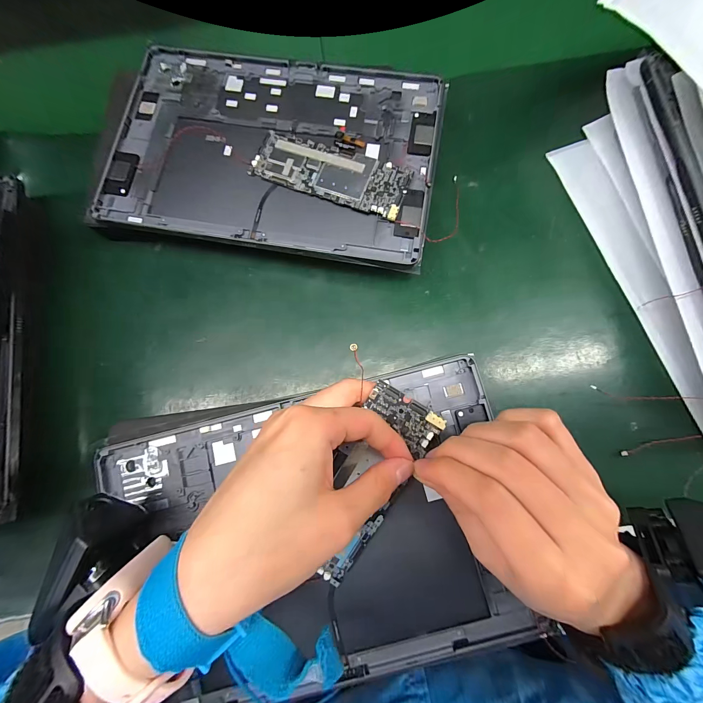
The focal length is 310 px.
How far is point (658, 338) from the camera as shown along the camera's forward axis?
23.0 cm

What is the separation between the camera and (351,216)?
9.31 inches

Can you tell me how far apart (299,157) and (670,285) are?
29.1 cm

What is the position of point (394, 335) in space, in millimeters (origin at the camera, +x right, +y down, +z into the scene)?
(34, -13, 243)

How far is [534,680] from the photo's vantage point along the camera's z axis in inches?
7.57

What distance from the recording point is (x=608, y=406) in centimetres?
22.5

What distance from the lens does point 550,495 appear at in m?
0.127

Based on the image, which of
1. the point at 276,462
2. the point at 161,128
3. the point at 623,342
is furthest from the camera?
the point at 161,128

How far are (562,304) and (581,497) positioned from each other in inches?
6.47

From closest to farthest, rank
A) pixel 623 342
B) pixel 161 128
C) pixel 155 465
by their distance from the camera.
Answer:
pixel 155 465
pixel 623 342
pixel 161 128

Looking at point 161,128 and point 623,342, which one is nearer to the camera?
point 623,342

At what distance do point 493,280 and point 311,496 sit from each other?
216 mm

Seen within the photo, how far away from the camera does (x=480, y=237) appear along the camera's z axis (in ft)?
0.836

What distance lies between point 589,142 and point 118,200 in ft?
1.295

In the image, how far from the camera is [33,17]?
1.833ft

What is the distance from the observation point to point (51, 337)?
24.7 cm

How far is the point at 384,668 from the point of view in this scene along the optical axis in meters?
0.180

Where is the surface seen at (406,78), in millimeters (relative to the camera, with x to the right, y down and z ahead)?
(46, -228, 256)

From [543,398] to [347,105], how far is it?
281 mm

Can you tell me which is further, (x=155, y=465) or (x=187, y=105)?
(x=187, y=105)

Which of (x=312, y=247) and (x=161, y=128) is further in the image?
(x=161, y=128)

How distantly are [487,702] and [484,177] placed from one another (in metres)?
0.366

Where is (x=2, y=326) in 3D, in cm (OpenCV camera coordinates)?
(-24.3, -1.7, 21.4)
